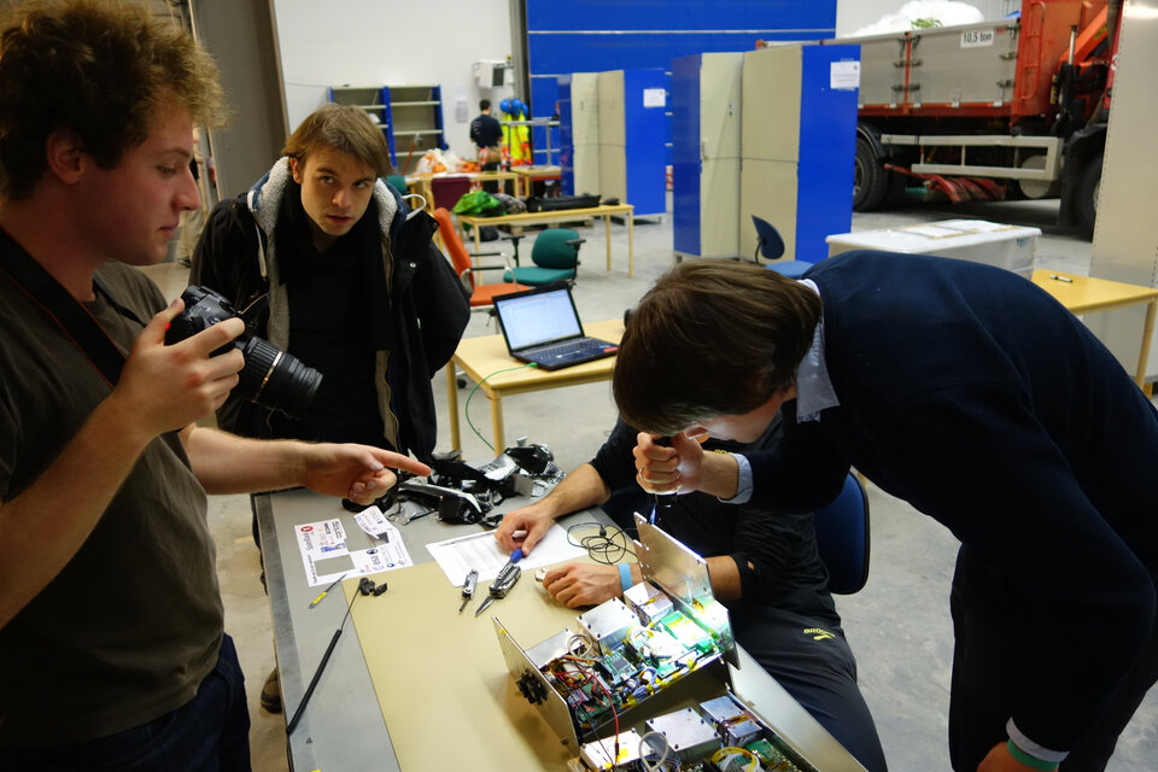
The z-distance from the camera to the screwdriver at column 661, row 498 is 2.10 meters.
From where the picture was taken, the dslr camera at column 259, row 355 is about 1.38 meters away.
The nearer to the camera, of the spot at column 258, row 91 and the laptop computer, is the spot at column 258, row 91.
